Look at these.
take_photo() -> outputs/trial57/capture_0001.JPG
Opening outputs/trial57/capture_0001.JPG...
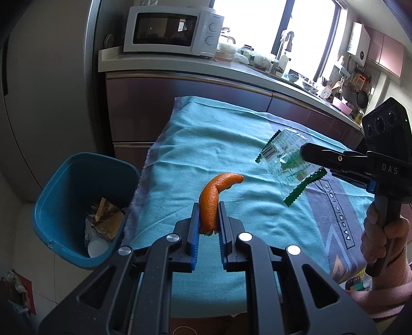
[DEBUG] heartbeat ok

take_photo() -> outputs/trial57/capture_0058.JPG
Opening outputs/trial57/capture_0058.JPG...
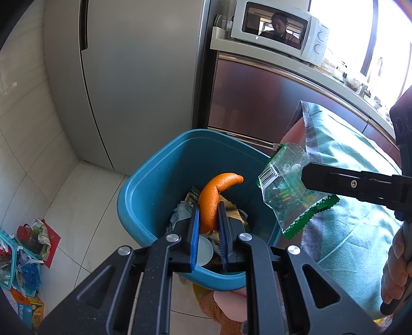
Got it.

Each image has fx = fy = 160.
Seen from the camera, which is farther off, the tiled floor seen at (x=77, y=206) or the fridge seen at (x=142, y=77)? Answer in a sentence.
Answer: Measured from the camera, the farther of the tiled floor seen at (x=77, y=206) and the fridge seen at (x=142, y=77) is the tiled floor.
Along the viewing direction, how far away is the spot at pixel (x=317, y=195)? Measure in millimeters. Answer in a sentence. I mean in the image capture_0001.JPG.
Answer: Measured from the camera, the spot at pixel (x=317, y=195) is 243 millimetres away.
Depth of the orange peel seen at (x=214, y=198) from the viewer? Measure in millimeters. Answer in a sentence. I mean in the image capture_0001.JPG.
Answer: Along the camera's viewing axis, the orange peel seen at (x=214, y=198) is 123 millimetres out.
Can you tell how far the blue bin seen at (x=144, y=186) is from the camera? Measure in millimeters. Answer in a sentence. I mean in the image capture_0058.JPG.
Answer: The blue bin seen at (x=144, y=186) lies at roughly 208 millimetres from the camera.
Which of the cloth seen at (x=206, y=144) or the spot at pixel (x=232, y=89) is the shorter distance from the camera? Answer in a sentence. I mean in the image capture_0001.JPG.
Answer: Checking the cloth seen at (x=206, y=144) against the spot at pixel (x=232, y=89), the one with less depth is the cloth seen at (x=206, y=144).
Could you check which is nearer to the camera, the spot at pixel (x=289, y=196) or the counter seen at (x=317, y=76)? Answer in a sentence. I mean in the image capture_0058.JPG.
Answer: Measured from the camera, the closer of the spot at pixel (x=289, y=196) and the counter seen at (x=317, y=76) is the spot at pixel (x=289, y=196).
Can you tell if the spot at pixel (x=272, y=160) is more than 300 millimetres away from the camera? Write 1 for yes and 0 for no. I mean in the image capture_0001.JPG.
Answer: 0
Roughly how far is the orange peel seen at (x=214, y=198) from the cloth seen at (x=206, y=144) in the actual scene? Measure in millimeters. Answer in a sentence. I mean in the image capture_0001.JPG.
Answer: The distance separating the orange peel seen at (x=214, y=198) and the cloth seen at (x=206, y=144) is roughly 154 millimetres.
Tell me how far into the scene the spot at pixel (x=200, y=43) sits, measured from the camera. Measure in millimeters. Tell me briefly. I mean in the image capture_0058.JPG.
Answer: The depth of the spot at pixel (x=200, y=43) is 370 millimetres.
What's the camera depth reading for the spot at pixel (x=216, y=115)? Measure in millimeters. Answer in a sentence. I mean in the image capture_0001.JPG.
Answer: Seen from the camera, the spot at pixel (x=216, y=115) lies at a depth of 362 millimetres.
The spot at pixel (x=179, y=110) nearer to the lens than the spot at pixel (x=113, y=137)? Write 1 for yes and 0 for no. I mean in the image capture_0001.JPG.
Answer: 1
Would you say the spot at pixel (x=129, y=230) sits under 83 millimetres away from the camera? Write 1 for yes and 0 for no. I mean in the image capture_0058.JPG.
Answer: 0
